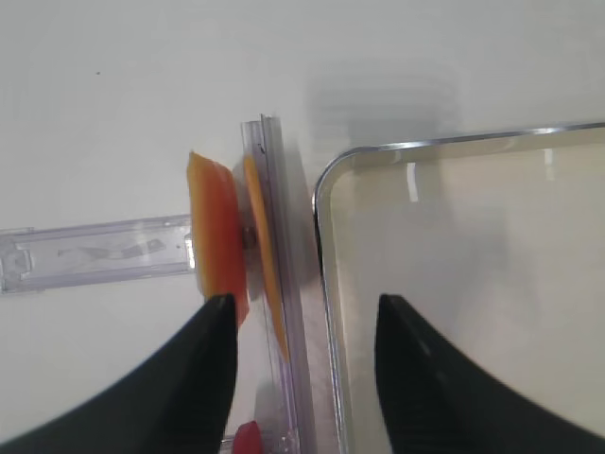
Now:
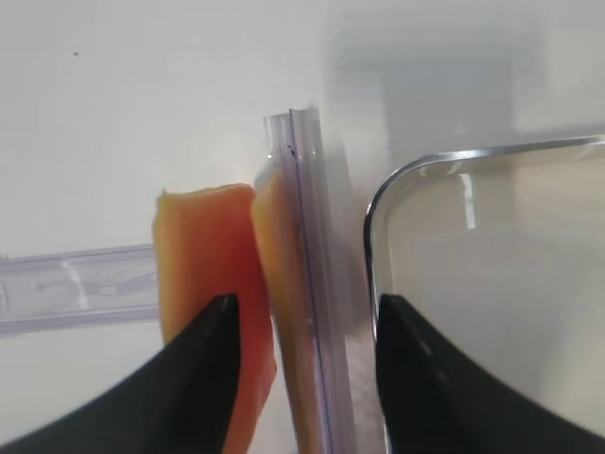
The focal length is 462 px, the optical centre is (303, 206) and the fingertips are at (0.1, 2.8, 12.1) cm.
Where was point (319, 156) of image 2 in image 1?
[280, 152]
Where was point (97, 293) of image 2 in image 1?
[107, 257]
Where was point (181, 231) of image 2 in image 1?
[203, 186]
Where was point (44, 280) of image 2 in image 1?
[63, 247]
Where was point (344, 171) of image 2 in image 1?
[299, 164]
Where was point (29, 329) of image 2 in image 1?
[48, 288]
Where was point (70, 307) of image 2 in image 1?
[84, 269]
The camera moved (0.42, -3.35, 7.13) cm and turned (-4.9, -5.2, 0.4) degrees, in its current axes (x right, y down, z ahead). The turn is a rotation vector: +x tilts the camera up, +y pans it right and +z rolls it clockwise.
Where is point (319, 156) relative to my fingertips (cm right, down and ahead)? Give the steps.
In image 1: (280, 152)
Lens distortion: small
Without the rotation = (280, 152) rotated by (4.9, 5.2, -0.4) degrees = (321, 111)
Disparity in y = 111 − 156 = -45 px
Pixels from centre = 111 − 206 = -95 px
Depth = (focal length × move down − pixels from centre × move ahead) ÷ disparity = (462 × (-3.35) − (-95) × 7.13) ÷ (-45) = (-1547.7 − (-677.35)) ÷ (-45) = -870.35 ÷ (-45) = 19.3 cm
Right of the camera = (x − centre x) × depth ÷ focal length = (319 − 303) × 19.3 ÷ 462 = 0.7 cm
Down from the camera = (y − centre y) × depth ÷ focal length = (156 − 206) × 19.3 ÷ 462 = -2.1 cm
From the fingertips = (right, down, depth) − fingertips = (0.7, -2.1, 19.3) − (0.1, 2.8, 12.1) = (0.6, -4.9, 7.2) cm
Between the fingers? no
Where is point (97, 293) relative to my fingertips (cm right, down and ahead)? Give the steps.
In image 1: (107, 257)
Lens distortion: small
Without the rotation = (107, 257) rotated by (4.9, 5.2, -0.4) degrees = (156, 217)
Disparity in y = 217 − 293 = -76 px
Pixels from centre = 217 − 206 = 11 px
Depth = (focal length × move down − pixels from centre × move ahead) ÷ disparity = (462 × (-3.35) − 11 × 7.13) ÷ (-76) = (-1547.7 − 78.43) ÷ (-76) = -1626.13 ÷ (-76) = 21.4 cm
Right of the camera = (x − centre x) × depth ÷ focal length = (97 − 303) × 21.4 ÷ 462 = -9.5 cm
Down from the camera = (y − centre y) × depth ÷ focal length = (293 − 206) × 21.4 ÷ 462 = 4.0 cm
From the fingertips = (right, down, depth) − fingertips = (-9.5, 4.0, 21.4) − (0.1, 2.8, 12.1) = (-9.6, 1.2, 9.3) cm
Between the fingers? no
